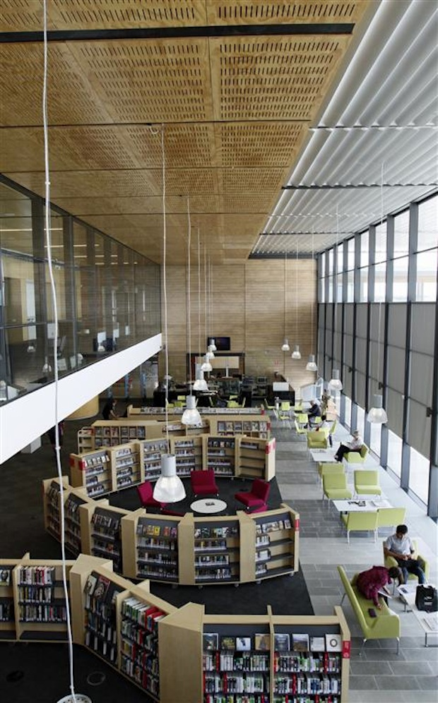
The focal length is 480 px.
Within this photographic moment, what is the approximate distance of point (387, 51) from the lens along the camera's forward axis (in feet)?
15.1

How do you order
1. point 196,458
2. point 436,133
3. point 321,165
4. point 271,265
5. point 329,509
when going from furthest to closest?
1. point 271,265
2. point 196,458
3. point 329,509
4. point 321,165
5. point 436,133

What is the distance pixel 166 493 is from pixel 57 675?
118 inches

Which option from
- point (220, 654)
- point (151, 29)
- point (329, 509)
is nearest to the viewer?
point (151, 29)

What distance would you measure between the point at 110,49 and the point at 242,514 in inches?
268

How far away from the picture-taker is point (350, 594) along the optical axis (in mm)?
6535

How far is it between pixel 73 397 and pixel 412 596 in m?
5.37

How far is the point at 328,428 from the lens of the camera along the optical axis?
1602 cm

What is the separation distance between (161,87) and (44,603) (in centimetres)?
627

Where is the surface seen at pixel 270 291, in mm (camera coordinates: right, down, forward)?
(2389, -2785, 22547)

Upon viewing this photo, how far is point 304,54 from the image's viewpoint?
3016 mm

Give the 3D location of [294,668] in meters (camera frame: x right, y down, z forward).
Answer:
(0.82, 3.44, 5.24)

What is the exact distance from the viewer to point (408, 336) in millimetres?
10648

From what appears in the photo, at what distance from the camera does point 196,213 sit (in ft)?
29.0

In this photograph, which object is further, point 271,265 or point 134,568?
point 271,265

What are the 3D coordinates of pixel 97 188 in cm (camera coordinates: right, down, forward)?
(-175, -237, 699)

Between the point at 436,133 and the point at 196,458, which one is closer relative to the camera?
the point at 436,133

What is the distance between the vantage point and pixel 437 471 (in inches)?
371

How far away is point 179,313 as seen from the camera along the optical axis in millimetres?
22875

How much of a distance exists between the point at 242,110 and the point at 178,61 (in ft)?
3.19

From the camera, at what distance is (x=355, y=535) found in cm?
937

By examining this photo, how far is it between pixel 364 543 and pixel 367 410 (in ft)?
17.8

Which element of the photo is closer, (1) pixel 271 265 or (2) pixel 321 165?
(2) pixel 321 165
